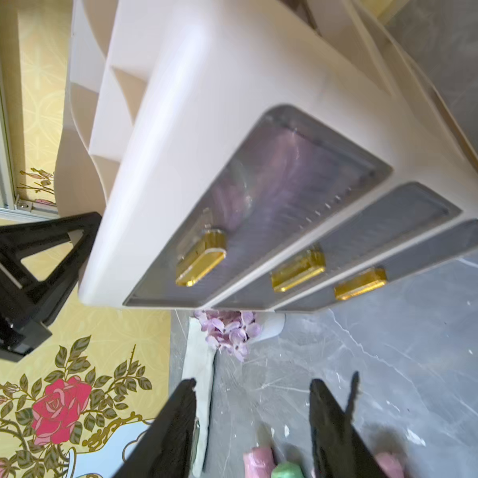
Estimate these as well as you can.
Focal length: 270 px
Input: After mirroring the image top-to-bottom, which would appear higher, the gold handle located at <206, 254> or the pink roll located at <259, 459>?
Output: the pink roll
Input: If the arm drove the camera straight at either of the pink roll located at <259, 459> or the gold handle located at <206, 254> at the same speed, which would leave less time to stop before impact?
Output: the gold handle
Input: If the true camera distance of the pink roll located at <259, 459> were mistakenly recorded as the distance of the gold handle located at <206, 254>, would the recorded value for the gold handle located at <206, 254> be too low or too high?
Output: too high
